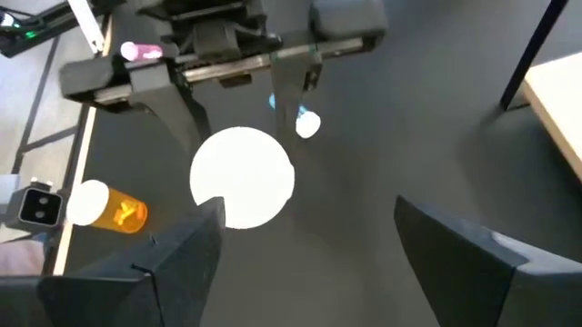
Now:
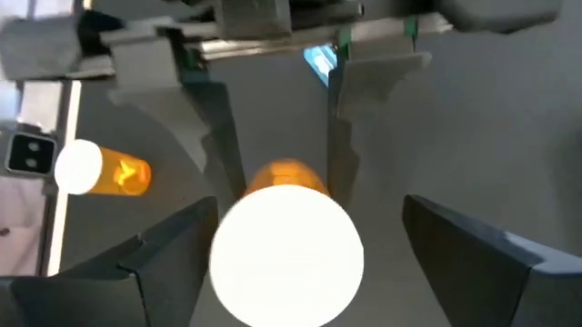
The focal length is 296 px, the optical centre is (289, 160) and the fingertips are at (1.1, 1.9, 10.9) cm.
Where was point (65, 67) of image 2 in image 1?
[103, 81]
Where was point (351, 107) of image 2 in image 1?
[282, 95]
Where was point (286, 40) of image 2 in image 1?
[239, 63]
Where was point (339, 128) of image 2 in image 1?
[279, 113]
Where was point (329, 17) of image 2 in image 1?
[262, 46]
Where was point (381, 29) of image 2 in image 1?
[295, 50]
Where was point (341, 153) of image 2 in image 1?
[283, 131]
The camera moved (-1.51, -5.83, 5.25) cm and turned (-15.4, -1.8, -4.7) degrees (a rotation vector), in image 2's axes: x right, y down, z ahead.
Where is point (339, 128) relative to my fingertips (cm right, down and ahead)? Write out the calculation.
Same point in image 1: (279, 113)
Lens distortion: small
Corrected for the turn = (279, 113) rotated by (15.4, 1.8, 4.7) degrees = (296, 25)
Shift in y = 25 − 128 = -103 px
Pixels from centre = 25 − 160 = -135 px
Depth = (focal length × move down − pixels from centre × move ahead) ÷ shift = (296 × (-5.83) − (-135) × 5.25) ÷ (-103) = (-1725.68 − (-708.75)) ÷ (-103) = -1016.93 ÷ (-103) = 9.9 cm
Right of the camera = (x − centre x) × depth ÷ focal length = (339 − 289) × 9.9 ÷ 296 = 1.7 cm
Down from the camera = (y − centre y) × depth ÷ focal length = (128 − 160) × 9.9 ÷ 296 = -1.1 cm
Offset = (right, down, depth) − fingertips = (1.7, -1.1, 9.9) − (1.1, 1.9, 10.9) = (0.6, -3.0, -1.0) cm
Between the fingers? no
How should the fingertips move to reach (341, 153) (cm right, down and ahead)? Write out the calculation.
Same point in image 1: (283, 131)
Lens distortion: small
Corrected for the turn = (283, 131) rotated by (15.4, 1.8, 4.7) degrees = (298, 46)
Shift in y = 46 − 153 = -107 px
Pixels from centre = 46 − 160 = -114 px
Depth = (focal length × move down − pixels from centre × move ahead) ÷ shift = (296 × (-5.83) − (-114) × 5.25) ÷ (-107) = (-1725.68 − (-598.5)) ÷ (-107) = -1127.18 ÷ (-107) = 10.5 cm
Right of the camera = (x − centre x) × depth ÷ focal length = (341 − 289) × 10.5 ÷ 296 = 1.8 cm
Down from the camera = (y − centre y) × depth ÷ focal length = (153 − 160) × 10.5 ÷ 296 = -0.2 cm
Offset = (right, down, depth) − fingertips = (1.8, -0.2, 10.5) − (1.1, 1.9, 10.9) = (0.7, -2.1, -0.4) cm
Between the fingers? no
